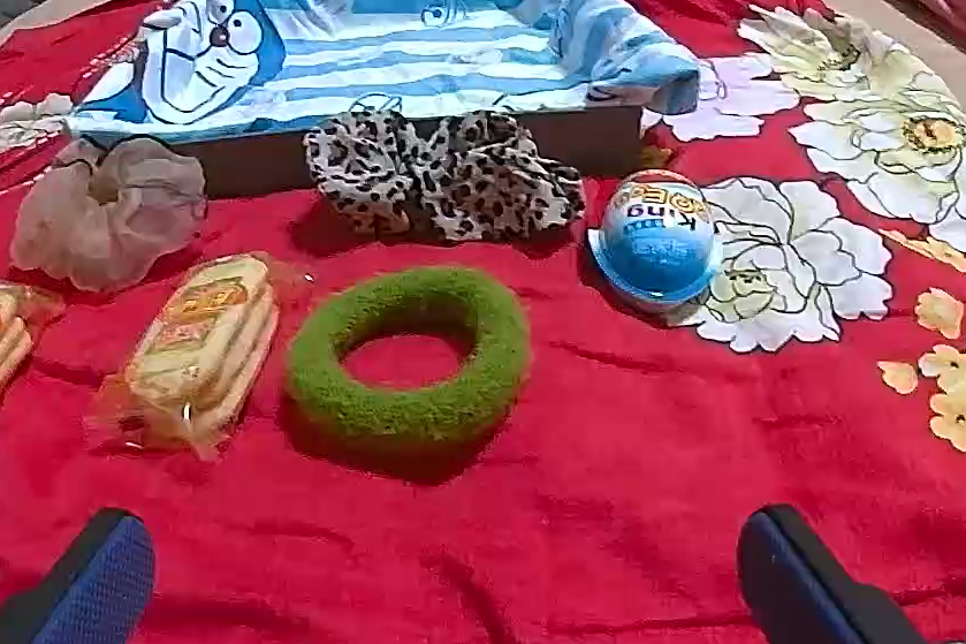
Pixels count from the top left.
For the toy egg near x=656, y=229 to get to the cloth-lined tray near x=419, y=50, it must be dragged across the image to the left.
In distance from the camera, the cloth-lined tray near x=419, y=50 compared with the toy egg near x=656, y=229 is farther.
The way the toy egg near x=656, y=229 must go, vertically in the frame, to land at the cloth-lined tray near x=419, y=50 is up.
